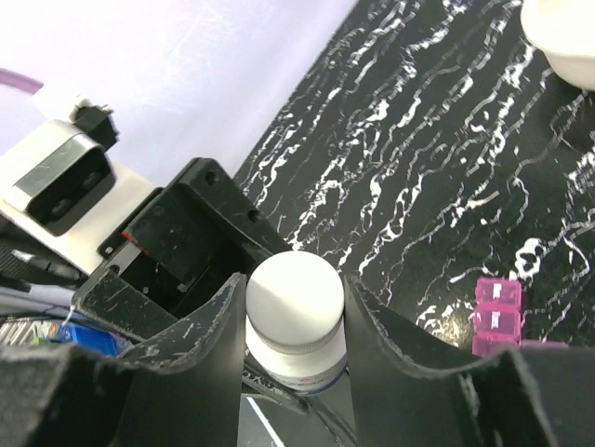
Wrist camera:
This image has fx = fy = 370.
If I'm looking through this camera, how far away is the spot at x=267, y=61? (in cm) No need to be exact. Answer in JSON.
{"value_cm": 72}

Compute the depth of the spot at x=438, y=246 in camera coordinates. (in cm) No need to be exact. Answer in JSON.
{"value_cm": 43}

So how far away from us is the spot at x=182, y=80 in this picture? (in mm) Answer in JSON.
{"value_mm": 650}

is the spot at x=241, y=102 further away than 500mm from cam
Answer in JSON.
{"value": true}

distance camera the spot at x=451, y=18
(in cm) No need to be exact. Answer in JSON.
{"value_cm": 57}

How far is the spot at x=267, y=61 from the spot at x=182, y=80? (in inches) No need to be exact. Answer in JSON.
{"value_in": 7}

